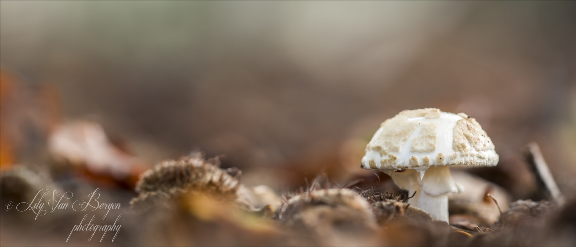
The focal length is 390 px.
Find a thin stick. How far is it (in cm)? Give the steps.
Position in the image: (542, 171)
Edge pixels: (527, 144), (560, 202)
Size in pixels = sqrt((560 - 527)**2 + (202 - 144)**2) = 67 px
Actual size ~ 2.3 cm
Depth = focal length * actual size / size in pixels = 390 * 2.3 / 67 = 13.4 cm
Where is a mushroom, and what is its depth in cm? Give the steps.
Position in the image: (428, 154)
Edge pixels: (362, 159), (494, 151)
Size in pixels = sqrt((494 - 362)**2 + (159 - 151)**2) = 132 px
Actual size ~ 3.7 cm
Depth = focal length * actual size / size in pixels = 390 * 3.7 / 132 = 10.9 cm
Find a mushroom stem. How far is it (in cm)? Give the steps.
Position in the image: (428, 189)
Edge pixels: (389, 171), (447, 201)
Size in pixels = sqrt((447 - 389)**2 + (201 - 171)**2) = 65 px
Actual size ~ 2.0 cm
Depth = focal length * actual size / size in pixels = 390 * 2.0 / 65 = 12.0 cm
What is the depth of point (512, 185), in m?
0.174
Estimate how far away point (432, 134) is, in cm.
10.5
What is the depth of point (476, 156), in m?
0.107
